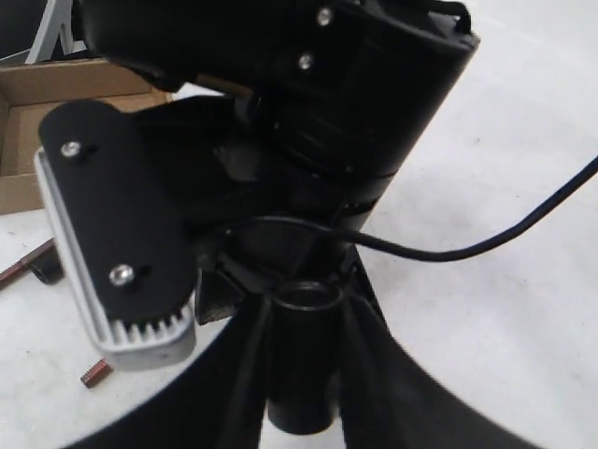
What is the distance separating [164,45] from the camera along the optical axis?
4.80 inches

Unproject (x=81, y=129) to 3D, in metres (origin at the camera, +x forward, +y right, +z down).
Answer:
(0.129, -0.060, -0.021)

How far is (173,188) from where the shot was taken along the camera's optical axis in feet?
0.437

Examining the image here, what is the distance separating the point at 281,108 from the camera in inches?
5.74

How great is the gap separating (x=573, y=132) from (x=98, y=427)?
21.53 inches

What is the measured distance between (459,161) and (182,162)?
1.265 ft

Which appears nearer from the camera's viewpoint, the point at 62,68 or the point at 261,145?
the point at 261,145

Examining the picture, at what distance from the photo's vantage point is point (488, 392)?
300 mm

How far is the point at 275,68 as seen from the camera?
0.436 ft

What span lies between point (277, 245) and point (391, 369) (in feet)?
0.285

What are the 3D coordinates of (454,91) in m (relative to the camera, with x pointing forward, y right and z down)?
(0.575, 0.192, -0.141)

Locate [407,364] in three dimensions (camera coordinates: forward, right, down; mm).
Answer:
(84, 20, 29)

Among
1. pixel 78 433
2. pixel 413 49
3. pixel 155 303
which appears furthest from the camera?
pixel 78 433

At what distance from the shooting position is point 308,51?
0.429 ft

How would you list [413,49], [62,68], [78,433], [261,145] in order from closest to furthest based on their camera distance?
1. [413,49]
2. [261,145]
3. [78,433]
4. [62,68]

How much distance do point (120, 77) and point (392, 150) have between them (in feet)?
1.331

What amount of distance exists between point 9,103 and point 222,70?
41.7 cm

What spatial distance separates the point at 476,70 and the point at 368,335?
0.606m

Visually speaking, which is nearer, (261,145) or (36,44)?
(261,145)

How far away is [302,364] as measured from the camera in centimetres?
10.6

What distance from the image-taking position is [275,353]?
10.8 centimetres

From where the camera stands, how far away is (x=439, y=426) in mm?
64

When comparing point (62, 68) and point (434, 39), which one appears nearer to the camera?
point (434, 39)
